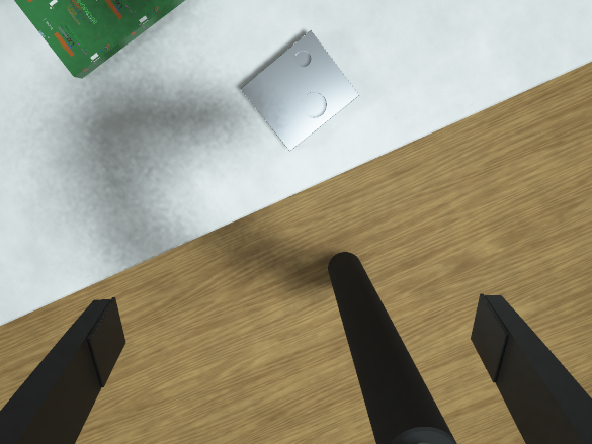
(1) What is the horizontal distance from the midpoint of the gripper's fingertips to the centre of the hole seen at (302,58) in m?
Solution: 0.113 m
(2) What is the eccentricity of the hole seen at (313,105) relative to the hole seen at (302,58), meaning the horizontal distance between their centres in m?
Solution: 0.043 m
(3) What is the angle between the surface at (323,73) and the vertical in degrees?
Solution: 90 deg
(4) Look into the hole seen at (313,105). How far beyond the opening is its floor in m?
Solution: 0.005 m
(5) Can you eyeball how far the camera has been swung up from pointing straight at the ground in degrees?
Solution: 13 deg
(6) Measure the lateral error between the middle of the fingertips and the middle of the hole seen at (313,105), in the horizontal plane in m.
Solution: 0.074 m
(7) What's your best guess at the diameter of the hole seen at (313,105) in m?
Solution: 0.024 m
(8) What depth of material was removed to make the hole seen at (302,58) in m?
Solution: 0.006 m
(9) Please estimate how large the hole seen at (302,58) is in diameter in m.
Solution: 0.015 m
